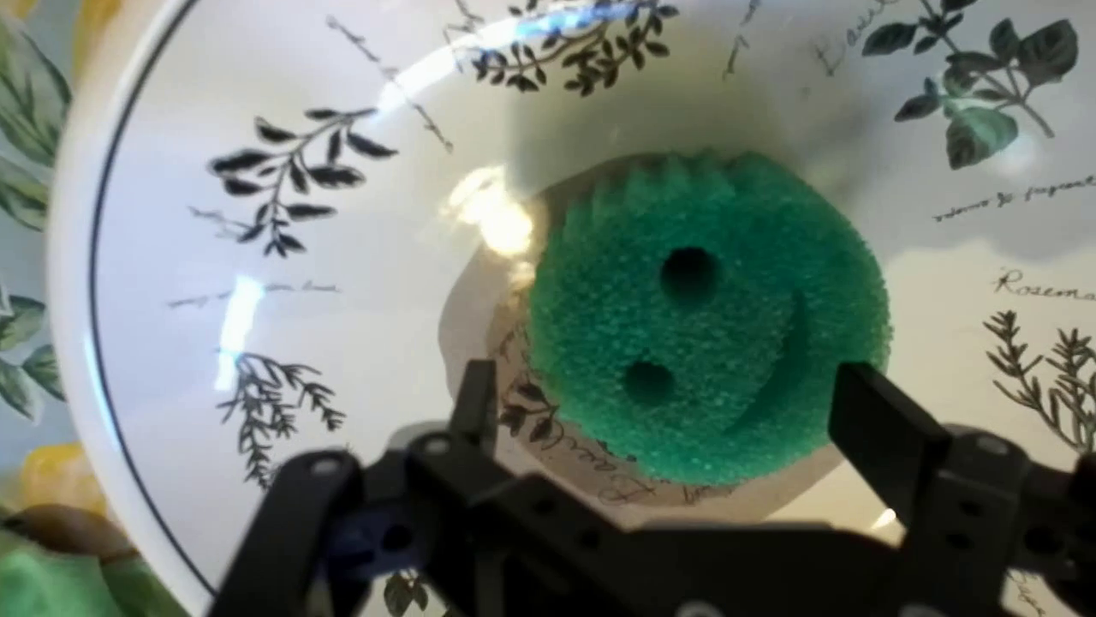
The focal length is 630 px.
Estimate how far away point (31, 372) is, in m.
0.277
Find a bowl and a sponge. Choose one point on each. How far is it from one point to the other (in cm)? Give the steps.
Bowl: at (299, 197), depth ≈ 19.5 cm
Sponge: at (729, 258), depth ≈ 15.9 cm
Difference across the image ≈ 12.5 cm
Depth difference = 19.5 - 15.9 = 3.6 cm
Straight-line distance = √(difference across the image² + depth difference²) = √(12.5² + 3.6²) = 13.0 cm
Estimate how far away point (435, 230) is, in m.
0.207
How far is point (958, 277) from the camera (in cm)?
18.7
